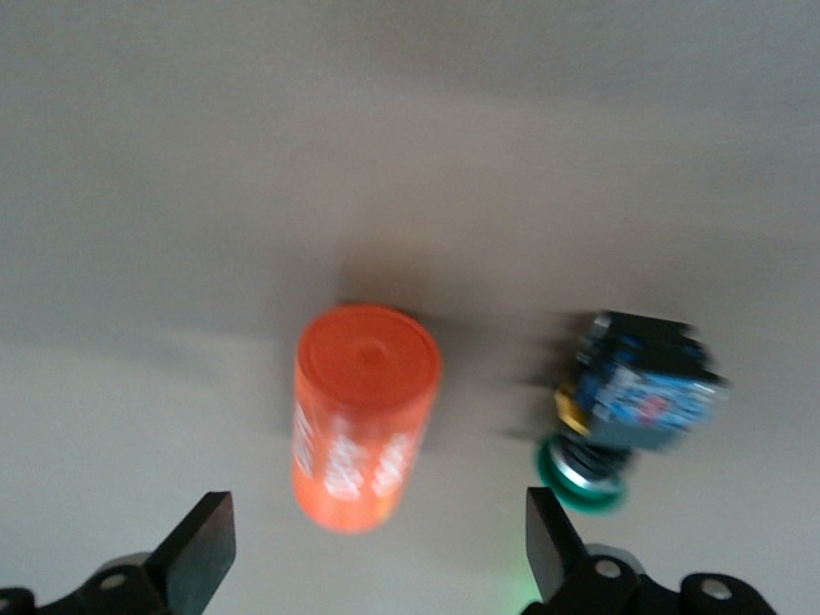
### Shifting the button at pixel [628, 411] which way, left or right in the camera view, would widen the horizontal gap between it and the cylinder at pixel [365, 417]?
right

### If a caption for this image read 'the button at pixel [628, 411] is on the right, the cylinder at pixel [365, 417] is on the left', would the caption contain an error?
no

